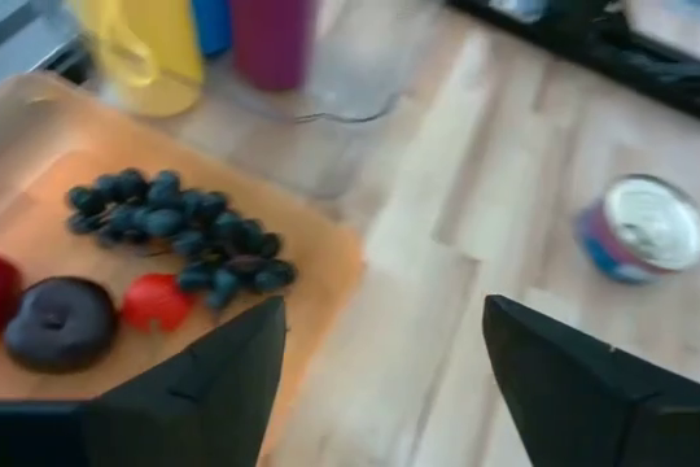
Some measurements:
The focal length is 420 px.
the orange tray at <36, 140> depth from viewpoint: 302 mm
nearer jaws the red pepper-like fruit at <157, 304> vs the can at <641, 231>: the red pepper-like fruit
offset from gripper axis to the orange tray: 238 mm to the left / 18 mm up
